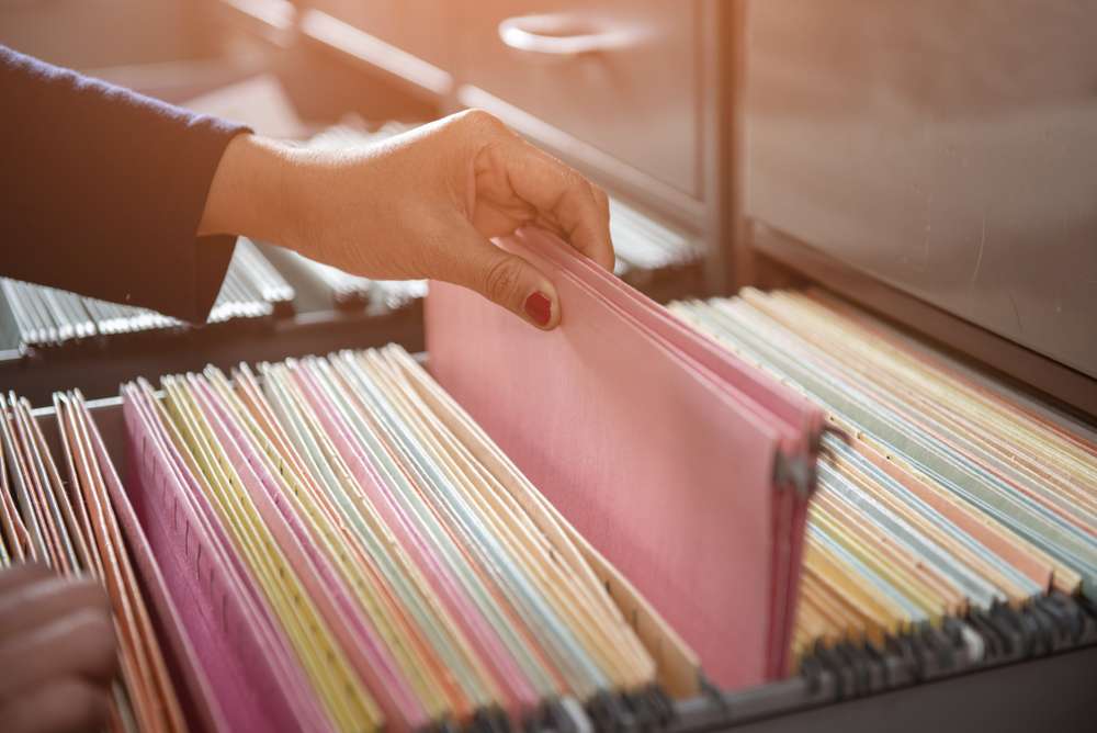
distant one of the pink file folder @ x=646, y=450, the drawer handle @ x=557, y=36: The drawer handle
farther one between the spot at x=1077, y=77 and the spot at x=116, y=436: The spot at x=116, y=436
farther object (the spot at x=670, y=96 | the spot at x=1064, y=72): The spot at x=670, y=96
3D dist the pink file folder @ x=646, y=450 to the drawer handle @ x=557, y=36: 0.71 meters
